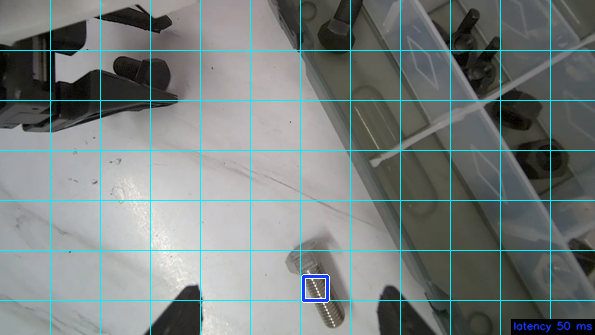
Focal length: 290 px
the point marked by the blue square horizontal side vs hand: Right
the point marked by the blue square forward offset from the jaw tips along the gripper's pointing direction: 6.5 centimeters
